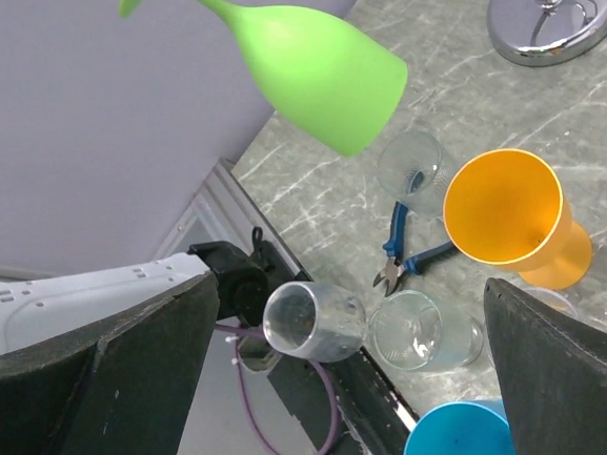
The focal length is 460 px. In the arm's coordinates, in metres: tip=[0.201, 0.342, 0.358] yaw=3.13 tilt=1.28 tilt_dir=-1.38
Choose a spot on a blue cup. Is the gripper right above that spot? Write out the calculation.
Blue cup: at (458, 449)
Going straight down, the gripper lands at: (567, 355)
Error right in the image ~ -0.066 m
Error up in the image ~ -0.073 m
Image right, in the arm's axes = (cos(yaw), sin(yaw)) = (cos(3.13), sin(3.13)) = (-1.000, 0.012)
Image up, in the arm's axes = (-sin(yaw), cos(yaw)) = (-0.012, -1.000)
Move = error right * image right + error up * image up = -0.066 * (-1.000, 0.012) + (-0.073) * (-0.012, -1.000) = (0.067, 0.072) m
Target = tip + move = (0.201, 0.342) + (0.067, 0.072) = (0.268, 0.414) m
Distance to move = sqrt(0.067**2 + 0.072**2) = 0.098 m
Lined up (within 0.02 m)? 0.098 >= 0.02, so no
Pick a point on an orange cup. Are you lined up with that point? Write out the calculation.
Orange cup: at (510, 226)
Going straight down, the gripper lands at: (567, 355)
Error right in the image ~ -0.014 m
Error up in the image ~ 0.102 m
Image right, in the arm's axes = (cos(yaw), sin(yaw)) = (cos(3.13), sin(3.13)) = (-1.000, 0.012)
Image up, in the arm's axes = (-sin(yaw), cos(yaw)) = (-0.012, -1.000)
Move = error right * image right + error up * image up = -0.014 * (-1.000, 0.012) + 0.102 * (-0.012, -1.000) = (0.013, -0.102) m
Target = tip + move = (0.201, 0.342) + (0.013, -0.102) = (0.214, 0.240) m
Distance to move = sqrt(0.013**2 + (-0.102)**2) = 0.103 m
Lined up (within 0.02 m)? 0.103 >= 0.02, so no
